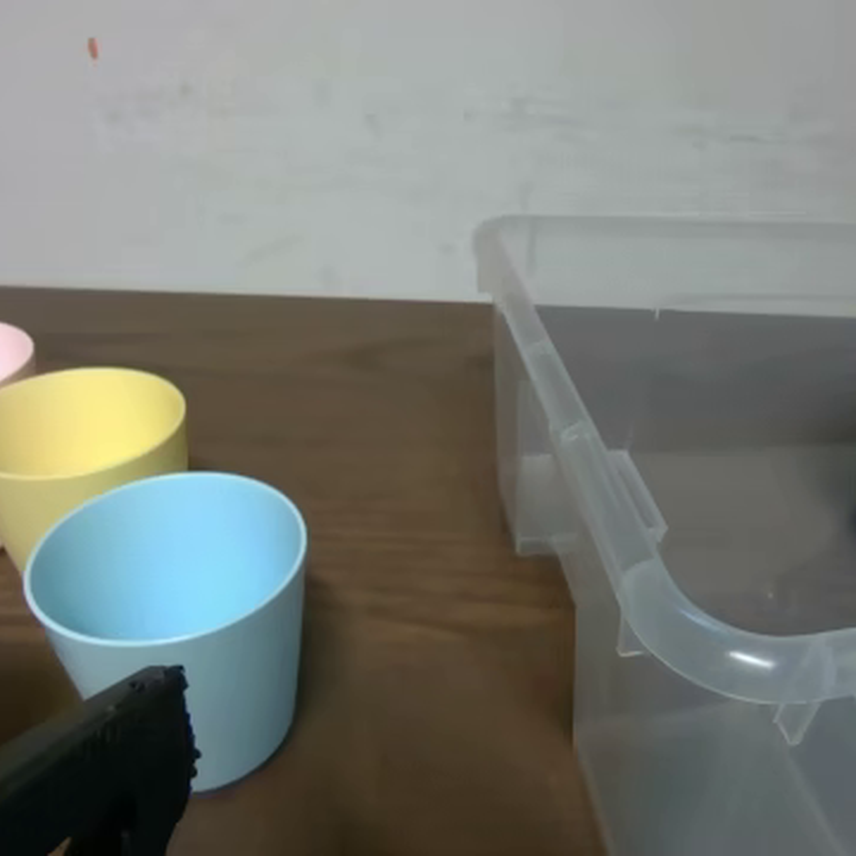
The forward distance from the fingertips along the approach axis to the small yellow cup seen at (72, 431) is 21.0 centimetres.
Moving straight along its axis, the tool tip reaches the level of the container seen at (695, 334) after 32.6 centimetres.
Centering the tool tip on the container seen at (695, 334) calls for a sideways translation of 8.0 centimetres right.
The left/right displacement of the small yellow cup seen at (72, 431) relative to the tool tip is 19.3 centimetres left.
